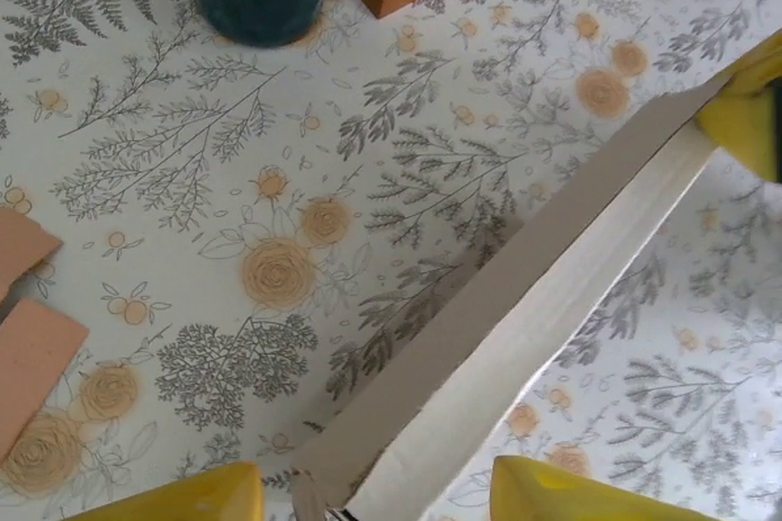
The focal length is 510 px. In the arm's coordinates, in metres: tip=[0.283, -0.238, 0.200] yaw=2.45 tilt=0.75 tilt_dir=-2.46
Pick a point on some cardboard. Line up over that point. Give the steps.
Cardboard: at (405, 437)
Where the gripper would land: (349, 474)
Error right in the picture ≈ 0.016 m
Error up in the picture ≈ 0.009 m
Picture right, in the arm's axes = (cos(yaw), sin(yaw)) = (cos(2.45), sin(2.45)) = (-0.770, 0.638)
Picture up, in the arm's axes = (-sin(yaw), cos(yaw)) = (-0.638, -0.770)
Move = error right × picture right + error up × picture up = 0.016 × (-0.770, 0.638) + 0.009 × (-0.638, -0.770) = (-0.018, 0.003) m
New position = tip + move = (0.283, -0.238) + (-0.018, 0.003) = (0.265, -0.235) m
Distance to move = √((-0.018)² + 0.003²) = 0.018 m
Lined up before moving (within 0.02 m)? 0.018 < 0.02, so yes
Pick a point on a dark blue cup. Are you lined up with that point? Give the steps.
Dark blue cup: at (256, 15)
Where the gripper would land: (349, 474)
Error right in the picture ≈ -0.040 m
Error up in the picture ≈ 0.245 m
Picture right, in the arm's axes = (cos(yaw), sin(yaw)) = (cos(2.45), sin(2.45)) = (-0.770, 0.638)
Picture up, in the arm's axes = (-sin(yaw), cos(yaw)) = (-0.638, -0.770)
Move = error right × picture right + error up × picture up = -0.040 × (-0.770, 0.638) + 0.245 × (-0.638, -0.770) = (-0.126, -0.214) m
New position = tip + move = (0.283, -0.238) + (-0.126, -0.214) = (0.157, -0.452) m
Distance to move = √((-0.126)² + (-0.214)²) = 0.248 m
Lined up (within 0.02 m)? 0.248 ≥ 0.02, so no
